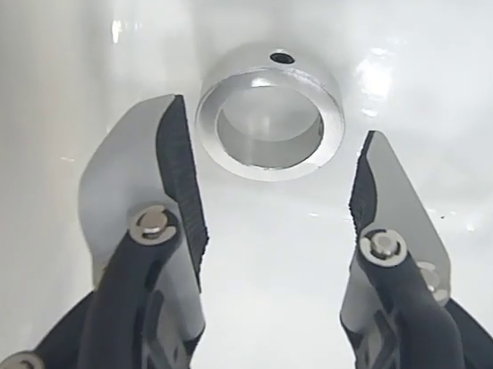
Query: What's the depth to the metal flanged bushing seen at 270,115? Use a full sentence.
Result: The camera sees the metal flanged bushing seen at 270,115 at a depth of 15.6 centimeters.
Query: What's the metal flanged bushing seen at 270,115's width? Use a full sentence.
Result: The real-world width of the metal flanged bushing seen at 270,115 is close to 5.0 centimeters.
